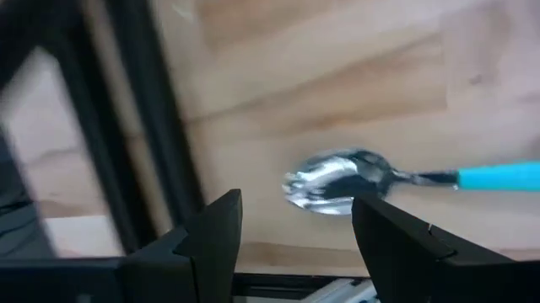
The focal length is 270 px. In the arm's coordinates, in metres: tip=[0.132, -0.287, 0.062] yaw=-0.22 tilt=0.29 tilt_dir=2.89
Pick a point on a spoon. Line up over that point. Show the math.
Spoon: at (343, 172)
Where the gripper would land: (316, 158)
Offset right in the image ≈ 0.015 m
Offset up in the image ≈ -0.005 m
Image right, in the arm's axes = (cos(yaw), sin(yaw)) = (cos(-0.22), sin(-0.22)) = (0.976, -0.218)
Image up, in the arm's axes = (-sin(yaw), cos(yaw)) = (0.218, 0.976)
Move = offset right · image right + offset up · image up = 0.015 · (0.976, -0.218) + (-0.005) · (0.218, 0.976) = (0.014, -0.008) m
New position = tip + move = (0.132, -0.287) + (0.014, -0.008) = (0.146, -0.295) m
Length of the move = √(0.014² + (-0.008)²) = 0.016 m
Lined up already (within 0.02 m)? 0.016 < 0.02, so yes
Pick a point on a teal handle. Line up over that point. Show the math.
Teal handle: at (509, 177)
Where the gripper would land: (316, 158)
Offset right in the image ≈ 0.090 m
Offset up in the image ≈ 0.002 m
Image right, in the arm's axes = (cos(yaw), sin(yaw)) = (cos(-0.22), sin(-0.22)) = (0.976, -0.218)
Image up, in the arm's axes = (-sin(yaw), cos(yaw)) = (0.218, 0.976)
Move = offset right · image right + offset up · image up = 0.090 · (0.976, -0.218) + 0.002 · (0.218, 0.976) = (0.088, -0.018) m
New position = tip + move = (0.132, -0.287) + (0.088, -0.018) = (0.220, -0.305) m
Length of the move = √(0.088² + (-0.018)²) = 0.090 m
Lined up already (within 0.02 m)? 0.090 ≥ 0.02, so no
